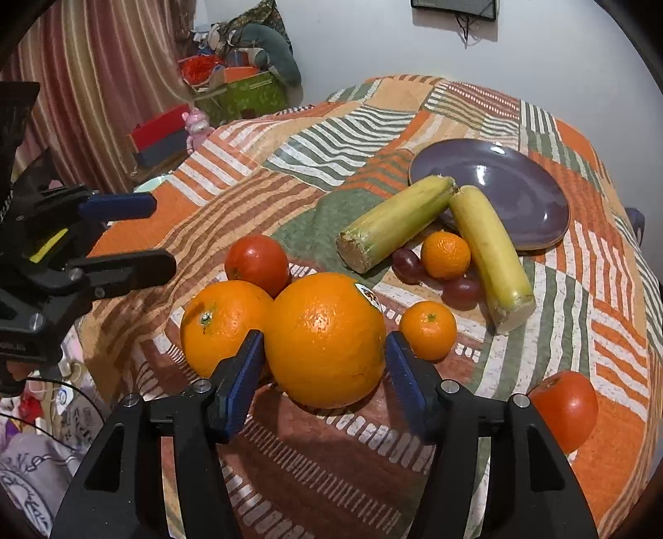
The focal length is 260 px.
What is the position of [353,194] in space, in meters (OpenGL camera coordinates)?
(0.029, 0.079, -0.243)

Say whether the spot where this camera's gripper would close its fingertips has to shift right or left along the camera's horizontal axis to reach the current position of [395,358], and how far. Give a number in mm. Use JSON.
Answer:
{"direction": "right", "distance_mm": 28}

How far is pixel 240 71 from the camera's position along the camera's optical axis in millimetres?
1042

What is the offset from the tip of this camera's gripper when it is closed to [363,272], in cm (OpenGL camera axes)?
(2.7, 3.8, -5.0)

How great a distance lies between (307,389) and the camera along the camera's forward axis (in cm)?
10.3

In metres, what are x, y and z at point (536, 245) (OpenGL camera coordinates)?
(0.183, 0.026, -0.163)

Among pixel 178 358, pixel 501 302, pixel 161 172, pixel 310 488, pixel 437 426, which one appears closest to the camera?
pixel 437 426

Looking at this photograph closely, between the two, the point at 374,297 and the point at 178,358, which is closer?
the point at 374,297

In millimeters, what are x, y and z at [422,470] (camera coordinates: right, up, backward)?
(47, -93, -89)

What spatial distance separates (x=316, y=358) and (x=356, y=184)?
207 mm

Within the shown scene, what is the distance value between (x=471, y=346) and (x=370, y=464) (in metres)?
0.090

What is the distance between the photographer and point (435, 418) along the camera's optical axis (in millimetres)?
64

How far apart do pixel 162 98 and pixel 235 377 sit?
182.1cm

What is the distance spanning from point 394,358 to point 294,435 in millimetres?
66

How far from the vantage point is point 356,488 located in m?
0.088

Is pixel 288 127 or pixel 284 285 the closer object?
pixel 284 285

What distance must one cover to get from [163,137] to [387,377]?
1082 mm

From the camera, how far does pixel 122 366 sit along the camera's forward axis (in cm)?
14.5

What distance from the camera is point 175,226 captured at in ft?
0.850

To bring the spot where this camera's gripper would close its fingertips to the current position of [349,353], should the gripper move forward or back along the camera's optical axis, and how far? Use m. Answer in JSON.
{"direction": "back", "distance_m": 0.028}

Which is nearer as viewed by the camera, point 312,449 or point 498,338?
point 312,449

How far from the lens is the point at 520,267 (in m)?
0.134

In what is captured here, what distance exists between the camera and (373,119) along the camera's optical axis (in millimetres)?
401

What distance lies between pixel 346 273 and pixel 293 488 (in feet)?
0.471

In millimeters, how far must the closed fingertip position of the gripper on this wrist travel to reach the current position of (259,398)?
52

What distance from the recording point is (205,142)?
1.034ft

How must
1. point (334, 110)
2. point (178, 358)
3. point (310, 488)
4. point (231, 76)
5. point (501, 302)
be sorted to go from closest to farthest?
point (310, 488), point (501, 302), point (178, 358), point (334, 110), point (231, 76)
